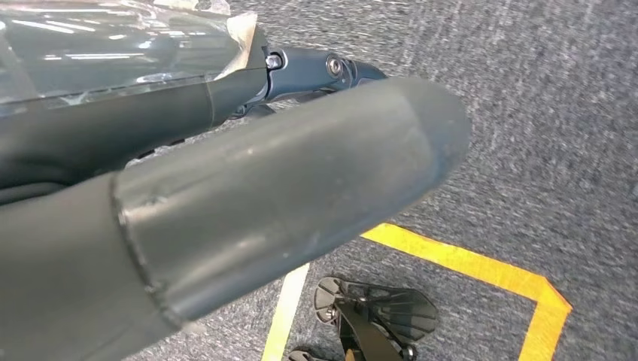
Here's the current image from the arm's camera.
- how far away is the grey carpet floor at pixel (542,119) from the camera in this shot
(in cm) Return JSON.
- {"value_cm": 59.9}
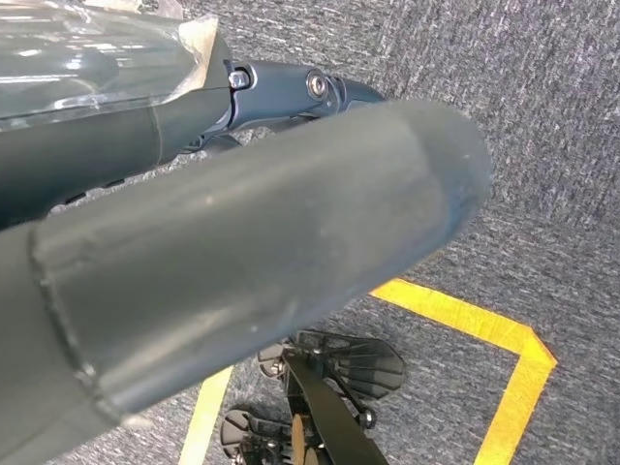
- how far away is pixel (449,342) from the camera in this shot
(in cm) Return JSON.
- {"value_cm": 69.1}
